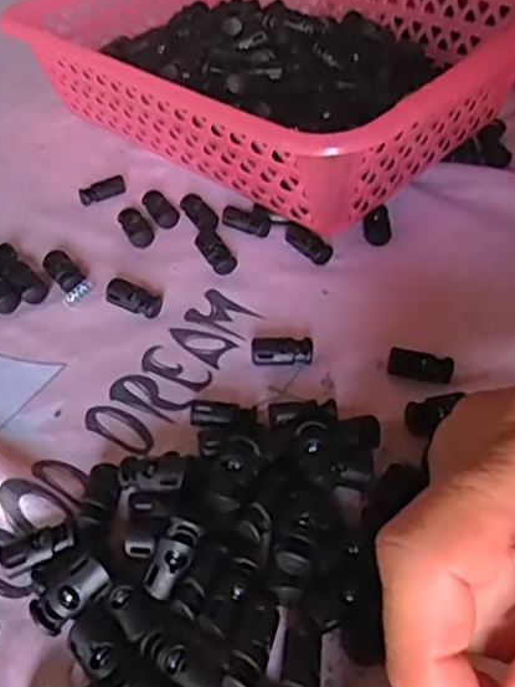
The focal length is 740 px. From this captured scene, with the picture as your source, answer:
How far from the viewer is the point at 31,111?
1.647 ft

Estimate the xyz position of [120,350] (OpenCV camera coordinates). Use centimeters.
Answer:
(-6.3, 0.3, 34.1)

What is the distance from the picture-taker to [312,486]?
27.0cm

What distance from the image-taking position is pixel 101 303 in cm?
36.1

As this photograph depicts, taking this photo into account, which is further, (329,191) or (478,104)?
(478,104)

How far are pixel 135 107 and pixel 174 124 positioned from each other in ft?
0.107

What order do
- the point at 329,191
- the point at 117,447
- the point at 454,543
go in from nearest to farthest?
the point at 454,543 → the point at 117,447 → the point at 329,191

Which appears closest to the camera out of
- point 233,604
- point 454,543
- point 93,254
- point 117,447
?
point 454,543

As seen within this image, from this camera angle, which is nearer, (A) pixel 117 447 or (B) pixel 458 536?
(B) pixel 458 536

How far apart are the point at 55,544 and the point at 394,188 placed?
0.823 feet

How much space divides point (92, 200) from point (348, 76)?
0.166 meters

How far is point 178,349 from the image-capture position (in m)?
0.342

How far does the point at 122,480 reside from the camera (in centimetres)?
27.9

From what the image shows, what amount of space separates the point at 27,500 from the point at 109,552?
0.128 feet

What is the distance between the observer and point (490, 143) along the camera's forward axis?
46.5 cm

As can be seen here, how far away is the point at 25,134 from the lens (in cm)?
48.2

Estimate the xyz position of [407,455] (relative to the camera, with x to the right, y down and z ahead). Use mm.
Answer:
(60, 44, 302)

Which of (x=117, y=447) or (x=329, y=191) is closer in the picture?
(x=117, y=447)

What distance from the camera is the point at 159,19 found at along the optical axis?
21.11 inches

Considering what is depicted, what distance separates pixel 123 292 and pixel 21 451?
9.7cm

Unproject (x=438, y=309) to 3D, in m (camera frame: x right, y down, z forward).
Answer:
(0.087, -0.016, 0.360)

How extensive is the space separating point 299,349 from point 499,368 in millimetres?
89

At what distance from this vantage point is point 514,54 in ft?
1.265
